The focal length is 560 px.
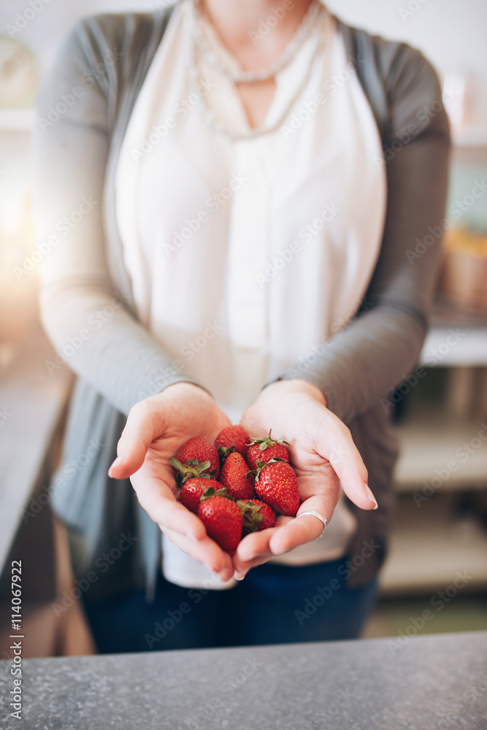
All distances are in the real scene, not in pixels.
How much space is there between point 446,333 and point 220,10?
0.74 m

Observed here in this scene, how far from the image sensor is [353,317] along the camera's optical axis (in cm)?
48

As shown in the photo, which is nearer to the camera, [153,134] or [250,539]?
[250,539]

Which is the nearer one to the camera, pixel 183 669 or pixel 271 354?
pixel 183 669

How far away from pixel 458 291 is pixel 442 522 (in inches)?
19.4

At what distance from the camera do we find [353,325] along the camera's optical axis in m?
0.46

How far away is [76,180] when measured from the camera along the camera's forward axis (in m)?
0.41

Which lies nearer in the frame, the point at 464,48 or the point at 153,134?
the point at 153,134

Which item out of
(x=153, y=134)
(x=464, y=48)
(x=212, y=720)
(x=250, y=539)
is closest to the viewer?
(x=250, y=539)

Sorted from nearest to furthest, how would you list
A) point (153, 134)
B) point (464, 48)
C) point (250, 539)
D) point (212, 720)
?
point (250, 539) < point (212, 720) < point (153, 134) < point (464, 48)

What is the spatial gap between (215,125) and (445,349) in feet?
2.47

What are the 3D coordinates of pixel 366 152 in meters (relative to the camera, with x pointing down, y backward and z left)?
(-0.17, -0.44, -0.10)

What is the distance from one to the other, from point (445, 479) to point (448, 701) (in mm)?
837

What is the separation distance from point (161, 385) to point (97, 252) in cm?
14

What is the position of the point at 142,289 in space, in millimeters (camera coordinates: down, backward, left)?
(-57, -423, 77)

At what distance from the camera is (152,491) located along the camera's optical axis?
0.29 meters

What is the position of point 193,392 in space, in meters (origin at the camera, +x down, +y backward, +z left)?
(0.02, -0.36, 0.03)

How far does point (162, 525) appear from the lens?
292 mm

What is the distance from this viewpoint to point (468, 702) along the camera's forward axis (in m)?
0.36

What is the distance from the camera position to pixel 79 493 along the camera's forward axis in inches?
18.0

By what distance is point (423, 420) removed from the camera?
117 centimetres

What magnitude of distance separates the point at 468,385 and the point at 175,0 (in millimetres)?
964

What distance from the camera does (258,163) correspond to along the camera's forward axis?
426mm
